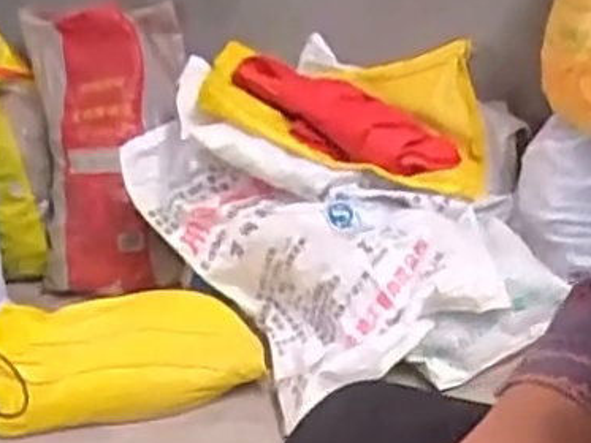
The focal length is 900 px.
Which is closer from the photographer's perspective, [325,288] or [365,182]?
[325,288]

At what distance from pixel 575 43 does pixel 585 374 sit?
4.895 feet

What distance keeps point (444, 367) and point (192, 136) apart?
634mm

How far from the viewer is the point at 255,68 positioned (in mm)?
1789

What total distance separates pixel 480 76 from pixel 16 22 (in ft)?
3.788

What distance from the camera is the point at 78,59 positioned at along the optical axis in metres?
2.039

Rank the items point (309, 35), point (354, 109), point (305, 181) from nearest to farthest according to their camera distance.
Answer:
1. point (305, 181)
2. point (354, 109)
3. point (309, 35)

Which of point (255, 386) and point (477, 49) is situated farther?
point (477, 49)

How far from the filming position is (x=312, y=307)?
1.594 meters

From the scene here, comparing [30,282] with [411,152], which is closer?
[411,152]

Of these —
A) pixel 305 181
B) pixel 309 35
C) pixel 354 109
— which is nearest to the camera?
pixel 305 181

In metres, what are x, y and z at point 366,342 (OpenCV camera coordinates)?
(0.118, 0.202, 1.493)

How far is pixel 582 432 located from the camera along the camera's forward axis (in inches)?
12.69

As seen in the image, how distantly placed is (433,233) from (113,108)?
777mm

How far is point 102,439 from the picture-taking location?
4.945 feet

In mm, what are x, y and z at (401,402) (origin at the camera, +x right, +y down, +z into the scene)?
(66, 112, 557)

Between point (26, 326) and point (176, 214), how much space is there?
1.187 ft

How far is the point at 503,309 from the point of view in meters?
1.559

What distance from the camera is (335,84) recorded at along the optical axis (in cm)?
192.5

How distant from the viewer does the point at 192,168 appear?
1.744 metres

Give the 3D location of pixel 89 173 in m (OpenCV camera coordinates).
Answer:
(-0.450, -0.106, 1.938)

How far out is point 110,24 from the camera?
1944 millimetres

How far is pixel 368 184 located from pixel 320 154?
0.112 meters
